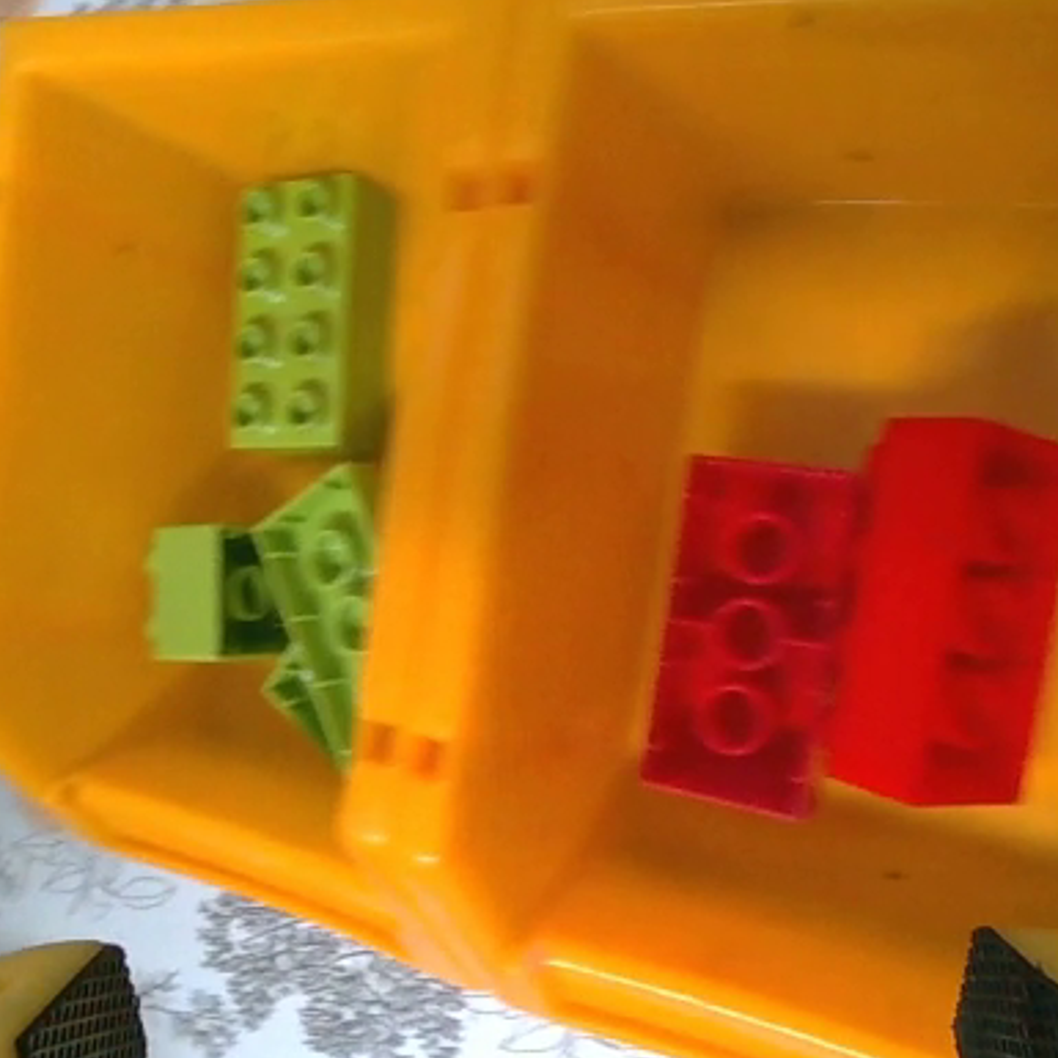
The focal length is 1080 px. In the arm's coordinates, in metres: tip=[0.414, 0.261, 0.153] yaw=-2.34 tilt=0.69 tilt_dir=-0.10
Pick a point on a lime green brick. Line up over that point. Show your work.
Lime green brick: at (317, 542)
Going straight down, the gripper lands at: (848, 804)
Offset right in the image ≈ -0.108 m
Offset up in the image ≈ 0.057 m
Image right, in the arm's axes = (cos(yaw), sin(yaw)) = (cos(-2.34), sin(-2.34)) = (-0.696, -0.718)
Image up, in the arm's axes = (-sin(yaw), cos(yaw)) = (0.718, -0.696)
Move = offset right × image right + offset up × image up = -0.108 × (-0.696, -0.718) + 0.057 × (0.718, -0.696) = (0.116, 0.038) m
Goal = tip + move = (0.414, 0.261) + (0.116, 0.038) = (0.530, 0.299) m
Distance to move = √(0.116² + 0.038²) = 0.122 m
Lined up before moving (within 0.02 m)? 0.122 ≥ 0.02, so no
